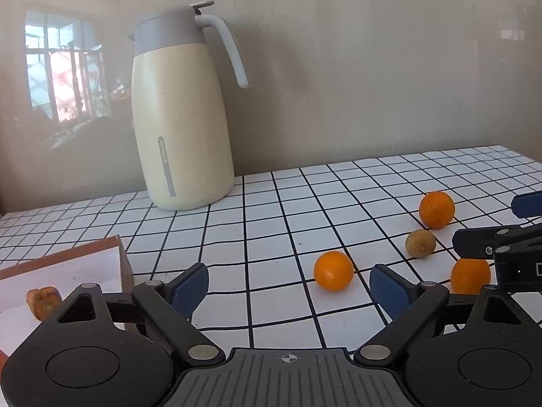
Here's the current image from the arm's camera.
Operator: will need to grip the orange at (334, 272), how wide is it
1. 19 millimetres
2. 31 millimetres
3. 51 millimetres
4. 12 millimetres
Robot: 2.
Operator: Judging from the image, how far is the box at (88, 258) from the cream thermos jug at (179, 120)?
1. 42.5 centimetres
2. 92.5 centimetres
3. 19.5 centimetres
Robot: 3.
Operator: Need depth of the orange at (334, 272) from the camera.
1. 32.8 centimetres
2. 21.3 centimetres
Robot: 2.
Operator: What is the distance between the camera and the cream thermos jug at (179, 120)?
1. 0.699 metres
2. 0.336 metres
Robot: 2.
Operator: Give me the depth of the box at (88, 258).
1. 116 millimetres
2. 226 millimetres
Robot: 2.
